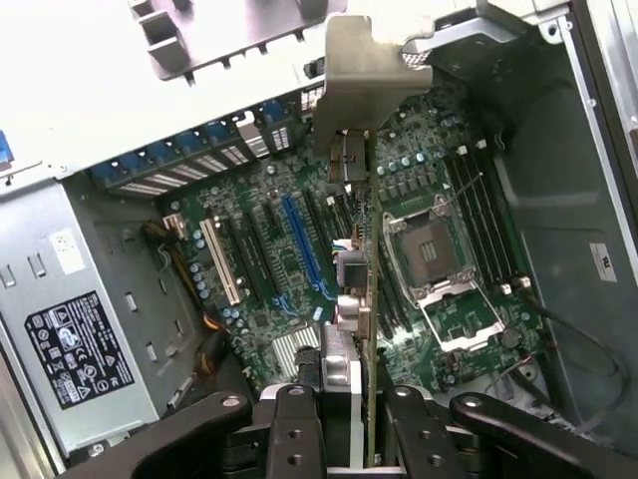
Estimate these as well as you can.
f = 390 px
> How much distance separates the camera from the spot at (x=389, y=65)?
The spot at (x=389, y=65) has a depth from the camera of 8.9 cm.
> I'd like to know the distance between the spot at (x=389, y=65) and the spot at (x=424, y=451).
The spot at (x=389, y=65) and the spot at (x=424, y=451) sit about 8.3 cm from each other.
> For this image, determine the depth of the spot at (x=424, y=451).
Relative to the camera, the spot at (x=424, y=451) sits at a depth of 7.9 cm.
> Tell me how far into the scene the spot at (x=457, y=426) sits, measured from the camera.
Measured from the camera, the spot at (x=457, y=426) is 10.0 cm away.
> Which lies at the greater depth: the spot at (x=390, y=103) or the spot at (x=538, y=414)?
In this photo, of the spot at (x=390, y=103) and the spot at (x=538, y=414), the more distant one is the spot at (x=538, y=414).
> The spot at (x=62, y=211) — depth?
The estimated depth of the spot at (x=62, y=211) from the camera is 24.1 cm.
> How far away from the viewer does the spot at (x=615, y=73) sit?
In this image, the depth of the spot at (x=615, y=73) is roughly 24.1 cm.
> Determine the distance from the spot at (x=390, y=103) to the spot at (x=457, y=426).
Measured in 3D, the distance from the spot at (x=390, y=103) to the spot at (x=457, y=426) is 8.4 cm.
